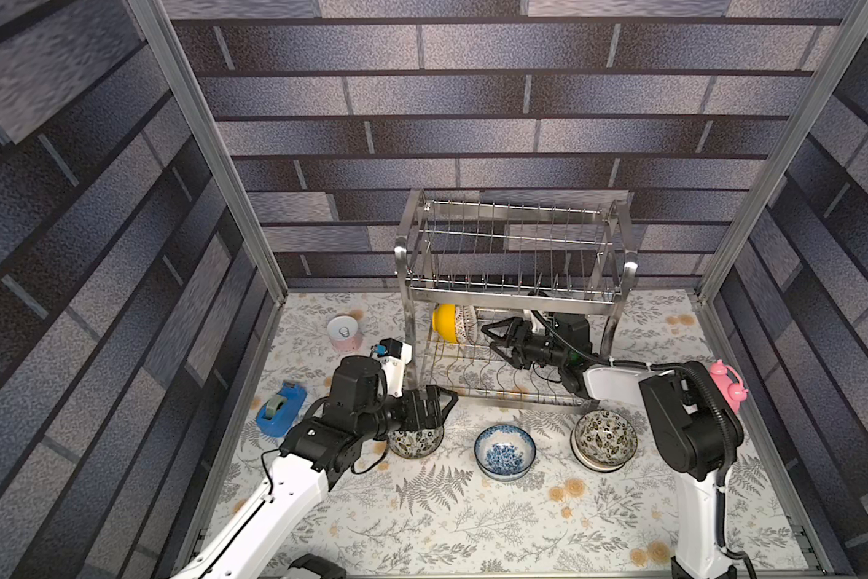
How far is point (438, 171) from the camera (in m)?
1.008
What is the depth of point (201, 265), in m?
0.925
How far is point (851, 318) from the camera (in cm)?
79.1
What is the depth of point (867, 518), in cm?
75.9
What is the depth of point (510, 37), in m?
0.809
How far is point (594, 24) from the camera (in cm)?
79.7
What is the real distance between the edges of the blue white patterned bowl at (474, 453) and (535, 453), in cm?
12.0
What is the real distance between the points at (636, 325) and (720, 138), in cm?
46.0
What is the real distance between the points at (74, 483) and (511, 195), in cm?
94.5
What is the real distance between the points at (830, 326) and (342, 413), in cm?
88.9
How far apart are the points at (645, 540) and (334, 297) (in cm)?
93.8
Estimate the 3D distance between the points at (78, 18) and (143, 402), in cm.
57.4
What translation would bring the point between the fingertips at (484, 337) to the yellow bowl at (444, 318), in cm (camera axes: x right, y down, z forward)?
-9.1, -4.2, 6.7
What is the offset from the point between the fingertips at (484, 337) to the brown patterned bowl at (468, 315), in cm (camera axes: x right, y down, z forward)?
-3.7, -5.3, 15.2
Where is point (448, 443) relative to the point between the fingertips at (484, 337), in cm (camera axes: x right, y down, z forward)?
-7.8, 22.7, -0.7
